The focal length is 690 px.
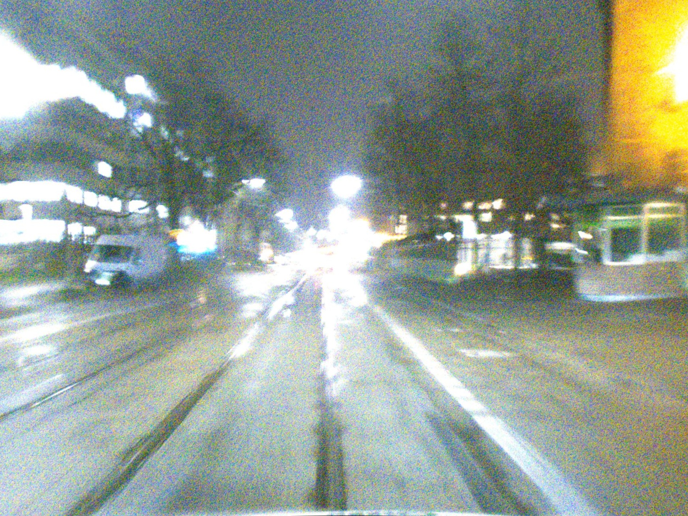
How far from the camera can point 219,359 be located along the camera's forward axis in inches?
409

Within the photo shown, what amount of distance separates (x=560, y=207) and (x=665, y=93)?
5.50 m

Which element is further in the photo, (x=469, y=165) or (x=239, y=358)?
(x=469, y=165)

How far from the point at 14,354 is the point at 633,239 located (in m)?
19.9

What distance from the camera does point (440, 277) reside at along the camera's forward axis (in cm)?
3909

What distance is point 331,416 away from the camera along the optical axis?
6.98 meters

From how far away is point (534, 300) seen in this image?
23.4 metres

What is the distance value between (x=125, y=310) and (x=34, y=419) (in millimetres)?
14009

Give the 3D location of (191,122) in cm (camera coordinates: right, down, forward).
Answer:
(-921, -780, 4205)

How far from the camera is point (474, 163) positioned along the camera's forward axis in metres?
65.3

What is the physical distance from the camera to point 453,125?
53614 mm

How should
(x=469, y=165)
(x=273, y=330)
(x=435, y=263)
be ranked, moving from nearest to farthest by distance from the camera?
(x=273, y=330) < (x=435, y=263) < (x=469, y=165)

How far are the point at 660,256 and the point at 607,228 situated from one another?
1.65 m

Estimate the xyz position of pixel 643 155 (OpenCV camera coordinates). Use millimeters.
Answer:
(10386, -3371, 24042)

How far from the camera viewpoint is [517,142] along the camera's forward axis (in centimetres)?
5598

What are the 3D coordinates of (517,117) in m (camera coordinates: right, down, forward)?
(13.91, -10.76, 55.58)

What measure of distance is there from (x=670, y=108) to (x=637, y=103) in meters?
1.29

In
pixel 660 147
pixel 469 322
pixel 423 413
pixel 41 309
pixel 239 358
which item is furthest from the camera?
pixel 660 147

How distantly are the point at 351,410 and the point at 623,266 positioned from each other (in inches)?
620

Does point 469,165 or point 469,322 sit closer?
point 469,322

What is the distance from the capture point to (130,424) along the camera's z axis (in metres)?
6.47

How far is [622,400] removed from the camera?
7741mm

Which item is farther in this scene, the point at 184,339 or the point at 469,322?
the point at 469,322
